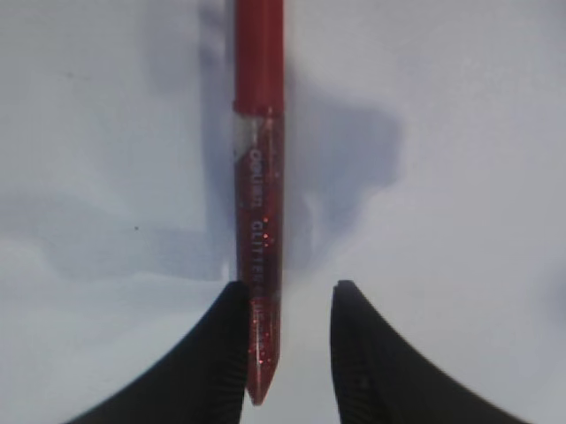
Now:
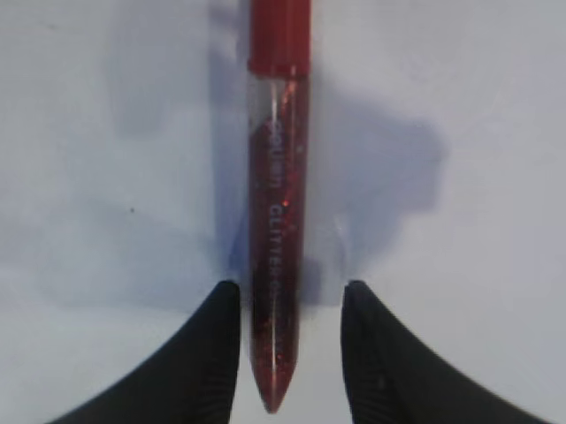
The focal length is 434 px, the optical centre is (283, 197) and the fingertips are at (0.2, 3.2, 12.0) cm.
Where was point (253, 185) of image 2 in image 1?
[238, 205]
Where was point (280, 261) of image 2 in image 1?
[262, 269]
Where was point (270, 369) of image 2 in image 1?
[255, 366]
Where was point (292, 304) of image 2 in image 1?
[273, 304]
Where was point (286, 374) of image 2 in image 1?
[270, 368]
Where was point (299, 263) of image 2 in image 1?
[278, 269]
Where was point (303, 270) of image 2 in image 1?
[282, 271]
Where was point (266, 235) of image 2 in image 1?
[249, 247]
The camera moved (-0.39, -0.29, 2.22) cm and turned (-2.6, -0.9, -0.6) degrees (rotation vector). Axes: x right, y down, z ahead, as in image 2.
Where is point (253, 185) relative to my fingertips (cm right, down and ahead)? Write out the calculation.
In image 1: (238, 205)
Lens distortion: small
Without the rotation = (238, 205) rotated by (2.6, 0.9, 0.6) degrees = (245, 185)
Disparity in x = 245 - 253 = -8 px, too small to triangulate
Depth by eye ≈ 10.2 cm
Right of the camera = (x - centre x) × depth / focal length = (253 - 283) × 10.2 / 434 = -0.7 cm
Down from the camera = (y - centre y) × depth / focal length = (185 - 197) × 10.2 / 434 = -0.3 cm
From the fingertips = (right, down, depth) - fingertips = (-0.7, -0.3, 10.2) - (0.2, 3.2, 12.0) = (-0.9, -3.5, -1.8) cm
If I closed now, would that point be between the fingertips? no
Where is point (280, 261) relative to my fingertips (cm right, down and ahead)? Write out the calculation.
In image 1: (262, 269)
Lens distortion: small
Without the rotation = (262, 269) rotated by (2.6, 0.9, 0.6) degrees = (268, 249)
Disparity in x = 268 - 280 = -12 px
Pixels from centre = 268 - 283 = -15 px
Depth = (focal length × move right - pixels from centre × move ahead) / disparity = (434 × (-0.39) - (-15) × 2.22) / (-12) = (-169.26 - (-33.3)) / (-12) = -135.96 / (-12) = 11.3 cm
Right of the camera = (x - centre x) × depth / focal length = (280 - 283) × 11.3 / 434 = -0.1 cm
Down from the camera = (y - centre y) × depth / focal length = (261 - 197) × 11.3 / 434 = 1.7 cm
From the fingertips = (right, down, depth) - fingertips = (-0.1, 1.7, 11.3) - (0.2, 3.2, 12.0) = (-0.3, -1.5, -0.7) cm
If I closed now, would that point be between the fingertips? maybe
